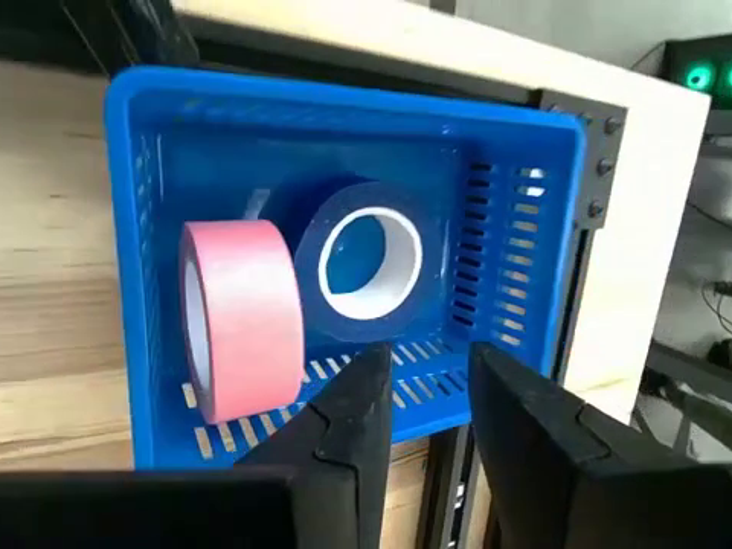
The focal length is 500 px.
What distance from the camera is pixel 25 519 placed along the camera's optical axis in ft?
0.121

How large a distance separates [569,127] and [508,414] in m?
0.130

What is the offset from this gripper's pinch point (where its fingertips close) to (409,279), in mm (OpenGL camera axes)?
(3, 16, -100)

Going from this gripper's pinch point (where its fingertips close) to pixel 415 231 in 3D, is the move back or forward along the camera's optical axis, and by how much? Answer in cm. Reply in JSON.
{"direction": "forward", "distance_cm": 9.5}

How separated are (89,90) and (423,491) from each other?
0.250 m

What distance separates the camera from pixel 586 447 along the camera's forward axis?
0.060 meters

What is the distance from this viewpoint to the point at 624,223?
11.15 inches

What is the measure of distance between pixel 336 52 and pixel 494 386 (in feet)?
0.422

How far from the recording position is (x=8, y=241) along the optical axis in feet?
0.554

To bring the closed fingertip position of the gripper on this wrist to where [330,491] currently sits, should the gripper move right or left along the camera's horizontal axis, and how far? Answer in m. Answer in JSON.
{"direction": "left", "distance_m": 0.019}

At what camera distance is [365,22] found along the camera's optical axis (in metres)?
0.178

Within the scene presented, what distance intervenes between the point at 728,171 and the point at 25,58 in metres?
1.932

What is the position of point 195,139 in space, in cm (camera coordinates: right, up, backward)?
(-5.7, 4.5, -16.8)

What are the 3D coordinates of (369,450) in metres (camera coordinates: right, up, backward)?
(0.001, -0.025, -0.069)

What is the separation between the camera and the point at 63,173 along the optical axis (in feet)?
0.562

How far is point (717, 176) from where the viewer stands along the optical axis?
1.532 metres

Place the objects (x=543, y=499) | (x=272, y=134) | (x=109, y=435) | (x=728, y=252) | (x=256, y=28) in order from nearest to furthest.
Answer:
(x=543, y=499), (x=256, y=28), (x=272, y=134), (x=109, y=435), (x=728, y=252)

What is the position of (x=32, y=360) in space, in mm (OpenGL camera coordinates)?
(-120, -31, -182)

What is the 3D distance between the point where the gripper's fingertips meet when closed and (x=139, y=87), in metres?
0.087

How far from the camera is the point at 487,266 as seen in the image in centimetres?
22.0

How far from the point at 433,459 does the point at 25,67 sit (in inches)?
9.74

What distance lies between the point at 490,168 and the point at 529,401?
0.160 meters

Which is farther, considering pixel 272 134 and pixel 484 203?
pixel 484 203

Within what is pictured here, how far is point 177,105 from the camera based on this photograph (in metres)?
0.131

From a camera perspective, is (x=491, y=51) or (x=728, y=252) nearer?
(x=491, y=51)

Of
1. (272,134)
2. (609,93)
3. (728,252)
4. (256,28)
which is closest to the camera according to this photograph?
(256,28)
